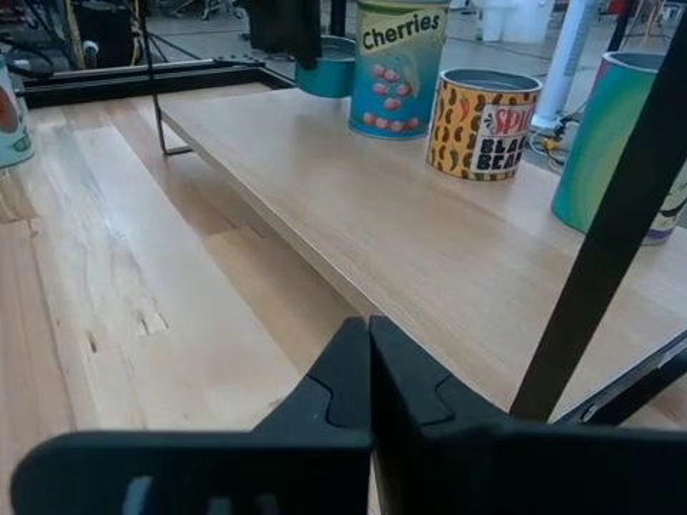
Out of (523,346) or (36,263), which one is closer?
(523,346)

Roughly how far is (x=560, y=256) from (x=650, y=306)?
0.047 m

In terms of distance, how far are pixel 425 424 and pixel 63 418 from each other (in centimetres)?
19.6

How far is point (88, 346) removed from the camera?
0.764 feet

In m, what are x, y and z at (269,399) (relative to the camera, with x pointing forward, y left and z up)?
(0.215, 0.034, -0.066)

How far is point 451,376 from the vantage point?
0.077 m

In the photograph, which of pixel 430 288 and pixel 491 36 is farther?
pixel 491 36

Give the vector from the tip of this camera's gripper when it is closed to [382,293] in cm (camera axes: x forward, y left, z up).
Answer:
(10.6, -1.4, 0.3)

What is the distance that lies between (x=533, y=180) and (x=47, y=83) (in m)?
0.580

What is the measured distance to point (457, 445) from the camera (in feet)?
0.176

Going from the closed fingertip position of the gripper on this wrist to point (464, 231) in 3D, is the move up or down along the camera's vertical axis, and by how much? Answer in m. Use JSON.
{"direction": "up", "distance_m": 0.035}

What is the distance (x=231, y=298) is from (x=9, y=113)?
11.71 inches

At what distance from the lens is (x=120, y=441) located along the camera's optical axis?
35mm

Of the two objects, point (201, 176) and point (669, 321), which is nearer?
point (669, 321)

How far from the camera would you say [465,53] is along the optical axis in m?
4.804

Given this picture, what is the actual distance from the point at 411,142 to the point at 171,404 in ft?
0.890

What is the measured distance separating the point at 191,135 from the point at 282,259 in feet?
0.463

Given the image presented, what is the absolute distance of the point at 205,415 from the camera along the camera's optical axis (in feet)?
0.673

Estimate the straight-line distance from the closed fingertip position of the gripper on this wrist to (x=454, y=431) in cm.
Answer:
5.2

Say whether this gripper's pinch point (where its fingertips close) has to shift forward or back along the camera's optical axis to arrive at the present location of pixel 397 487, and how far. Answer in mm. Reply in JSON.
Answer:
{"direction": "back", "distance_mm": 35}

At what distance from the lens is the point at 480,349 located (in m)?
0.189

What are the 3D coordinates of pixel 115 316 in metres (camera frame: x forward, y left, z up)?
(0.253, 0.127, -0.033)

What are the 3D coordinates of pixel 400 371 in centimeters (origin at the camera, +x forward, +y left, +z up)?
(7.7, -0.9, -1.9)

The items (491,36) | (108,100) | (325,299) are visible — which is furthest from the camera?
(491,36)

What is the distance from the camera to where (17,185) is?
378mm

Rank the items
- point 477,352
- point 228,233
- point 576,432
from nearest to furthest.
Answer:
point 576,432, point 477,352, point 228,233

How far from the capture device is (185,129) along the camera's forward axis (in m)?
0.381
